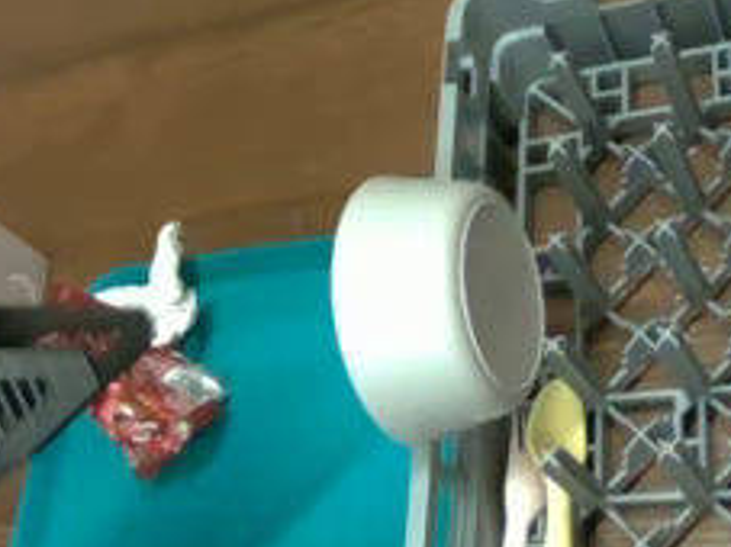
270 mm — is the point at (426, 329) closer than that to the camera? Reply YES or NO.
NO
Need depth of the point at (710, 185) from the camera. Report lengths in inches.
About 21.5 in
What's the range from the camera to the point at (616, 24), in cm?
About 58.2 cm
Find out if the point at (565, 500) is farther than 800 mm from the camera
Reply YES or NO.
NO
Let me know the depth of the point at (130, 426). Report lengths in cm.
About 62.5 cm
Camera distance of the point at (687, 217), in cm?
About 54.4 cm
